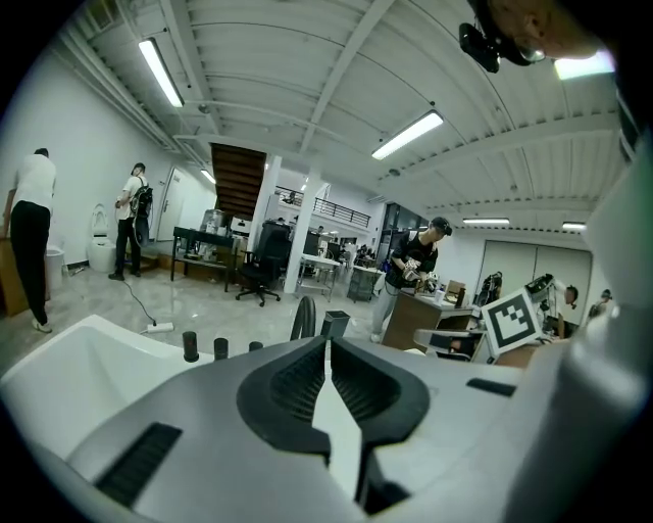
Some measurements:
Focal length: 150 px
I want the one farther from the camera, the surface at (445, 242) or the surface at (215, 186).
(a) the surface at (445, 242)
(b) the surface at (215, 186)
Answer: a
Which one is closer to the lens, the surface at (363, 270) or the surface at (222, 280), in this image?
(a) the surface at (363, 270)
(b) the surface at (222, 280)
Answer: b
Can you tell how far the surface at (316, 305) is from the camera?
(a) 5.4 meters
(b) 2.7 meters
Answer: b
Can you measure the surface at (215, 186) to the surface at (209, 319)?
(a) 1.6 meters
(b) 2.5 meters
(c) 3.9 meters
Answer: c
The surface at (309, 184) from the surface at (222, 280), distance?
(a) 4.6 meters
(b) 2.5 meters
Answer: b
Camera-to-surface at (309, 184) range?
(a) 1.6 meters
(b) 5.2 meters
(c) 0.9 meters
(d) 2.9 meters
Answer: d
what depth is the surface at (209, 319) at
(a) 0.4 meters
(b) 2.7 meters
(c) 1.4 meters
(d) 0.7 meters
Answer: c
